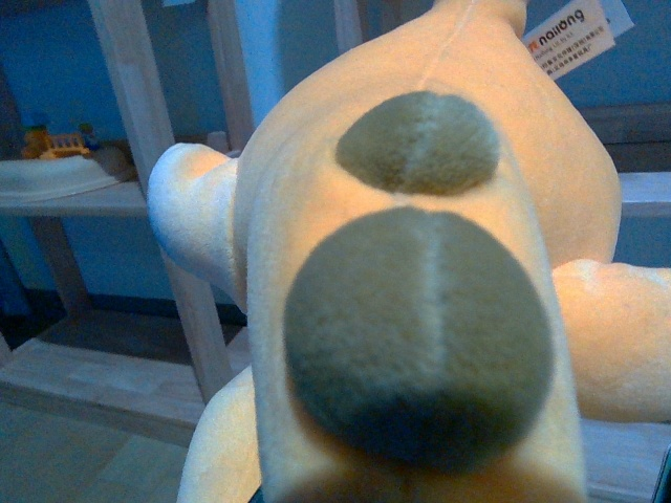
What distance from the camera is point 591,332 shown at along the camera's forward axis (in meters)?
0.094

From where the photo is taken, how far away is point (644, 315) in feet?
0.305

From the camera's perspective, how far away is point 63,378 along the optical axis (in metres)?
0.904

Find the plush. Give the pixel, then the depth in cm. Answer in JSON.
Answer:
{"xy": [420, 263], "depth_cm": 6.9}

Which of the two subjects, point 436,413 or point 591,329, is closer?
point 436,413

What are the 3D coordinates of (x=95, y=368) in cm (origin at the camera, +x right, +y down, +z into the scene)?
(-53.3, 25.0, 92.1)

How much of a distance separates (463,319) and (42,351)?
1.208 metres

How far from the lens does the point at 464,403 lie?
61 millimetres

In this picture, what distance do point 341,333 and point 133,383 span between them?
0.941m

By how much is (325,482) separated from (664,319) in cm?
8.2

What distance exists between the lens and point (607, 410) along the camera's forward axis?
0.318 ft

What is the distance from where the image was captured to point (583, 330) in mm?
95

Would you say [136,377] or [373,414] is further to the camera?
[136,377]

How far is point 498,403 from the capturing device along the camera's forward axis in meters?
0.063

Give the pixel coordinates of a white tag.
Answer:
(571, 37)

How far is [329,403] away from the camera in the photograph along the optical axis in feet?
0.217

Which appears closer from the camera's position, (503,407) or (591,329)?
(503,407)

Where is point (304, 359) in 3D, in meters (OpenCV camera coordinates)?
(-0.005, 0.018, 0.071)
